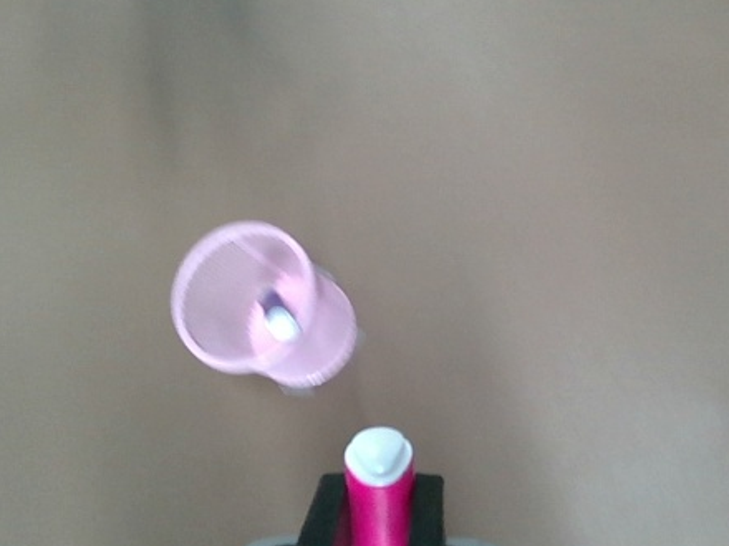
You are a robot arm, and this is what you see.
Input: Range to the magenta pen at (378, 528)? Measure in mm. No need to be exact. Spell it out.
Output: one hundred forty-four millimetres
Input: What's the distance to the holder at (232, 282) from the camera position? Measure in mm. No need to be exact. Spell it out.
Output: four hundred fourteen millimetres
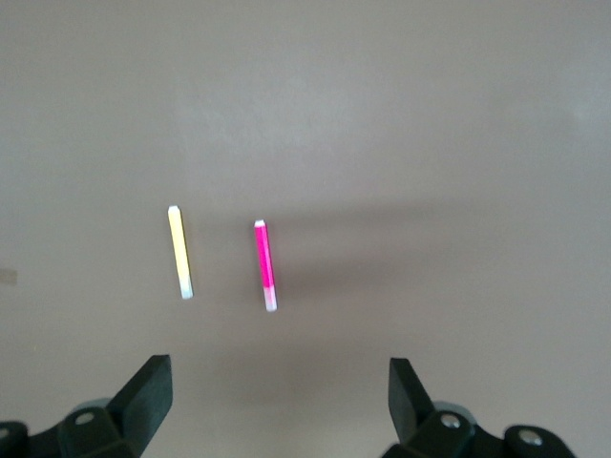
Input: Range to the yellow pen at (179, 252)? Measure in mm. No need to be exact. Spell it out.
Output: five hundred twenty-four millimetres
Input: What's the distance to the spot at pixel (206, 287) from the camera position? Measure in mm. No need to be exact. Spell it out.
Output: five hundred forty millimetres
